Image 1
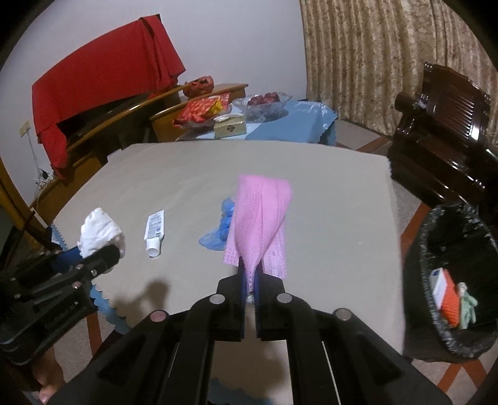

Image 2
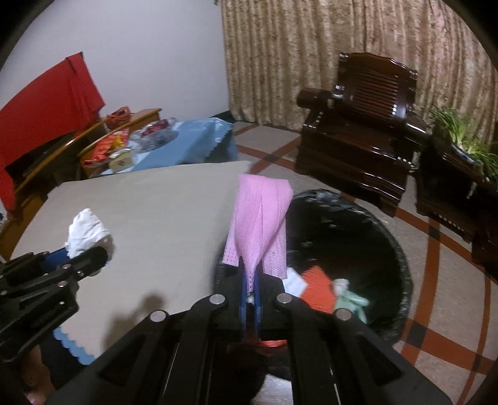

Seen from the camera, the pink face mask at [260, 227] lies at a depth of 12 centimeters.
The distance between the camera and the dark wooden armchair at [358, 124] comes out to 130 centimeters.
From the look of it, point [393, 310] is 20 centimeters from the camera.
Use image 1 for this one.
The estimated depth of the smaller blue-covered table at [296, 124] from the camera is 69 centimeters.
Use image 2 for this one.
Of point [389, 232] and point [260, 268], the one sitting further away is point [389, 232].
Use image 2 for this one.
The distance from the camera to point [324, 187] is 125 centimeters.
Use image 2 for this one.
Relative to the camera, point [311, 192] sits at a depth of 37 centimeters.
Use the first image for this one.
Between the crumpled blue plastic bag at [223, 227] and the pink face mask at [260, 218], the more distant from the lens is the crumpled blue plastic bag.
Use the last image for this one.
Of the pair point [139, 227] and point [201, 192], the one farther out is point [201, 192].
